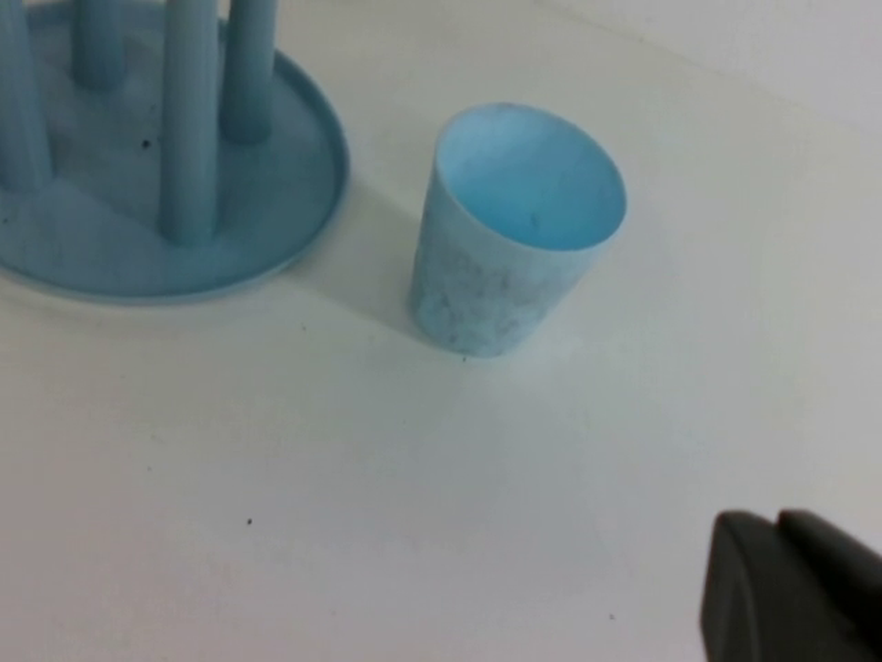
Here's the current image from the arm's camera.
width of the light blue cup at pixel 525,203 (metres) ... 0.069
